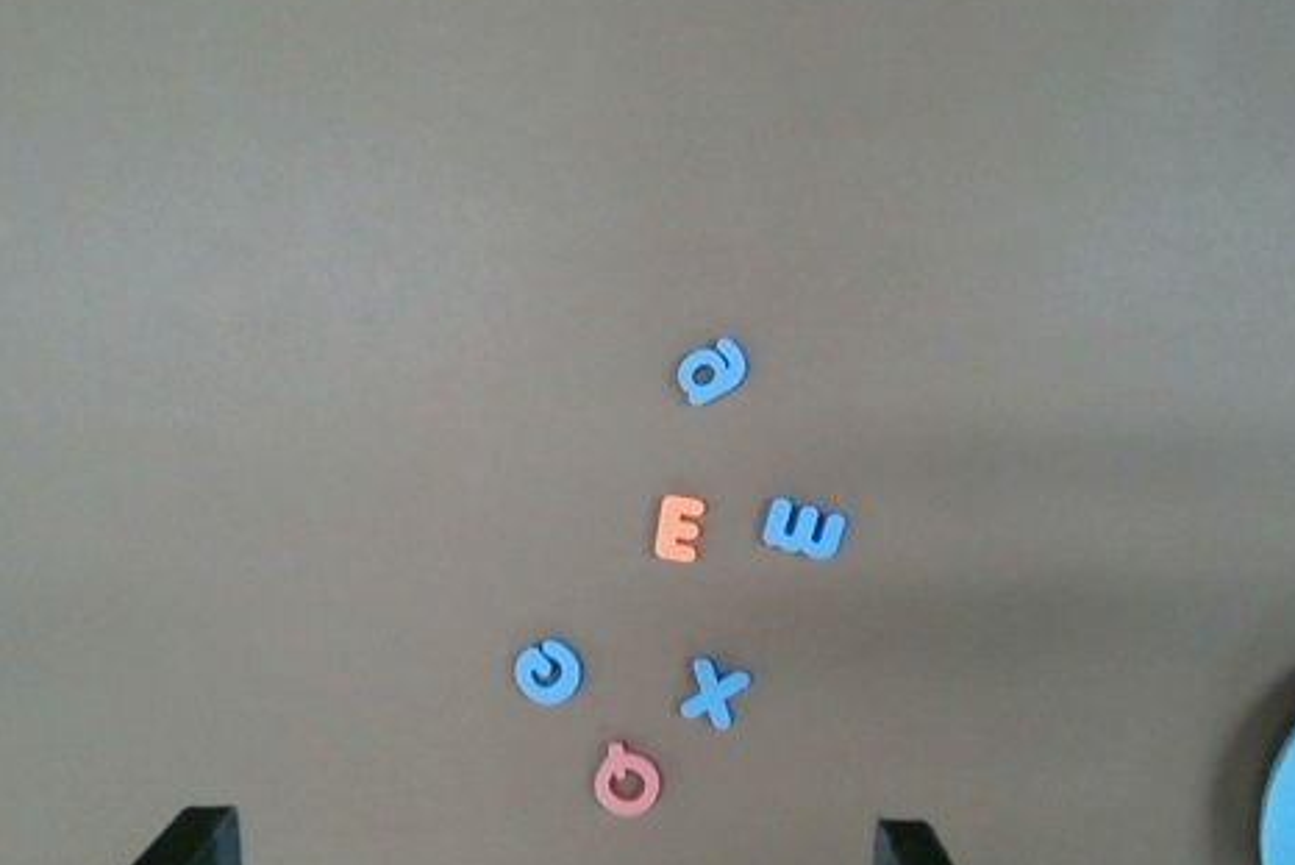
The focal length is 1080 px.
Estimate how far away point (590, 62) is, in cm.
51.8
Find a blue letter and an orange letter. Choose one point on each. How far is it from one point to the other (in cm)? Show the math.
Blue letter: at (812, 532), depth ≈ 53.6 cm
Orange letter: at (682, 513), depth ≈ 53.4 cm
Gap across the image ≈ 6.6 cm
Depth gap = 53.6 − 53.4 = 0.2 cm
Distance = √(gap across the image² + depth gap²) = √(6.6² + 0.2²) = 6.6 cm
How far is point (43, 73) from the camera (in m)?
0.52
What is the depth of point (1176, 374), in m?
0.53
